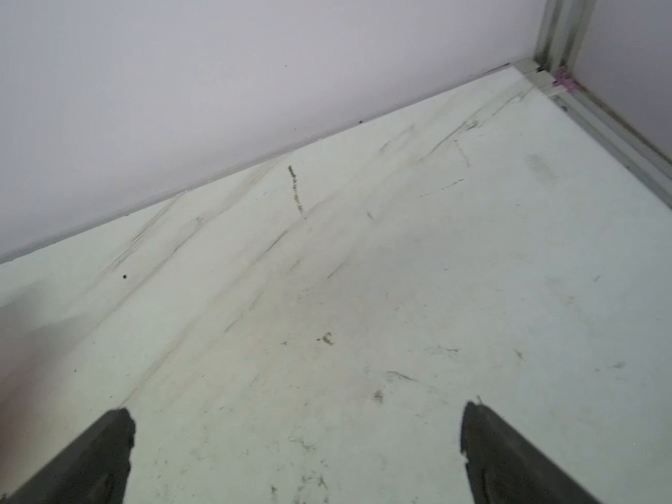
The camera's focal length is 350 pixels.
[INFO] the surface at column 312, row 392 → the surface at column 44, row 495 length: 0.23m
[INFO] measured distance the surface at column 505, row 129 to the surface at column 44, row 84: 0.46m
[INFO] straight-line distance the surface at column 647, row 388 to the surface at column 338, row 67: 0.36m
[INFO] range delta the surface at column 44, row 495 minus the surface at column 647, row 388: -0.19m
